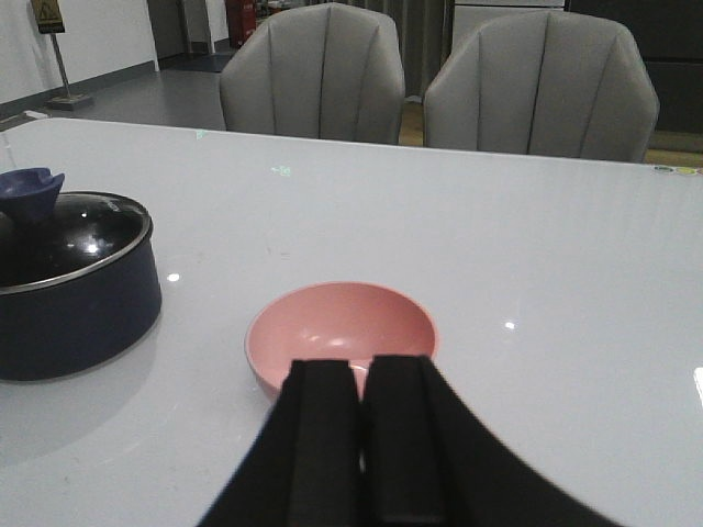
Between the spot at [609, 43] and the spot at [522, 445], what's closest to the camera? the spot at [522, 445]
dist the spot at [553, 397] to the spot at [333, 471]? 14.5 inches
In this picture, how far from the camera is the spot at [333, 471]? 3.2 inches
Who's closer to the camera, the spot at [281, 53] or the spot at [553, 397]? the spot at [553, 397]
